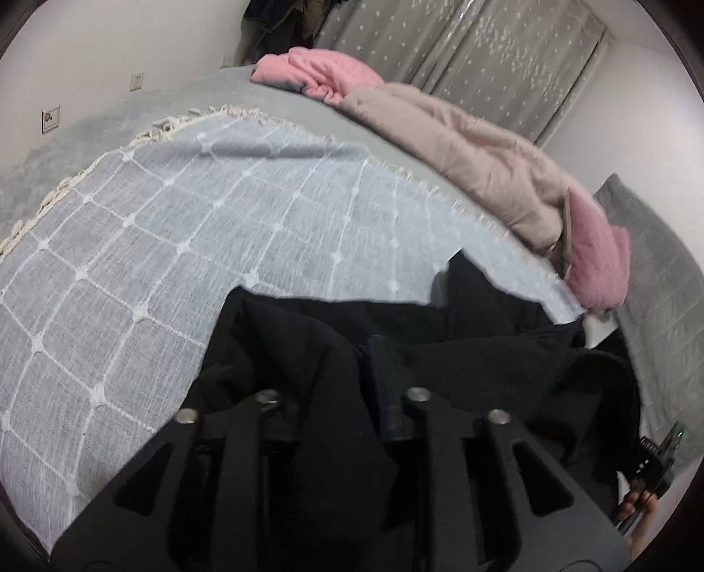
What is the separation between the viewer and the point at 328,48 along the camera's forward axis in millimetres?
1454

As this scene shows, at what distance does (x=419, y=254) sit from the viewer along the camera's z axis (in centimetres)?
32.0

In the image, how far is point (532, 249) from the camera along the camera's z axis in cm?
65.8

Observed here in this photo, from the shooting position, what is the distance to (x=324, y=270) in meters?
0.240

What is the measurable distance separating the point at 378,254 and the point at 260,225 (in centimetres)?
12.6

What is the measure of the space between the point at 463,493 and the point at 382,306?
18.5 centimetres

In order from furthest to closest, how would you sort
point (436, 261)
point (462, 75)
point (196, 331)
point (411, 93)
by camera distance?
point (462, 75) > point (411, 93) > point (436, 261) > point (196, 331)

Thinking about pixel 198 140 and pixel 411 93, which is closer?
pixel 198 140

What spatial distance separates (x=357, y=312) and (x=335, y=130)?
0.447 metres

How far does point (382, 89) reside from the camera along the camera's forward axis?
74.5 centimetres

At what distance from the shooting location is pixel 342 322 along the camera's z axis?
19.9 cm

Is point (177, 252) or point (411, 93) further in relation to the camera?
point (411, 93)

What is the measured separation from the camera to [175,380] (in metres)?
0.132

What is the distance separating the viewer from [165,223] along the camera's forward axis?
19.1 centimetres

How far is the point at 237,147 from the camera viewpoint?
28.9cm

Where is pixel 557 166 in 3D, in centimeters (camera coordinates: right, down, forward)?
(75.0, -40.1, 66.4)

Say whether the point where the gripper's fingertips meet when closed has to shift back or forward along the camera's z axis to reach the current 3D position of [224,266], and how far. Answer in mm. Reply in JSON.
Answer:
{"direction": "forward", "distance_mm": 67}

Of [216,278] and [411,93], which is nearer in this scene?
[216,278]

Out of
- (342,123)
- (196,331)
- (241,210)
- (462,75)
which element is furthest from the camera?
(462,75)

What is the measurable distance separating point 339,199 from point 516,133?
7.728 ft

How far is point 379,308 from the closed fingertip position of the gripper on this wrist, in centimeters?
9.8

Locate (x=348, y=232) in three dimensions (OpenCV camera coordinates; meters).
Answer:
(0.004, -0.052, 0.289)

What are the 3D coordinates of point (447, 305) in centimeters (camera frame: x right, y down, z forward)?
(10.4, 2.5, 26.0)

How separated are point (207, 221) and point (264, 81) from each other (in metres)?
0.593

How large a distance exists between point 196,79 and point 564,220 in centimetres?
112.9

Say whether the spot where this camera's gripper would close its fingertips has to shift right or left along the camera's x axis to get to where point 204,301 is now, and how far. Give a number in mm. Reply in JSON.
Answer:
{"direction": "left", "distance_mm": 99}

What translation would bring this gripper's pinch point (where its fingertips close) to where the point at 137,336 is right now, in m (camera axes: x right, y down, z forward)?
(-0.134, 0.002, 0.004)
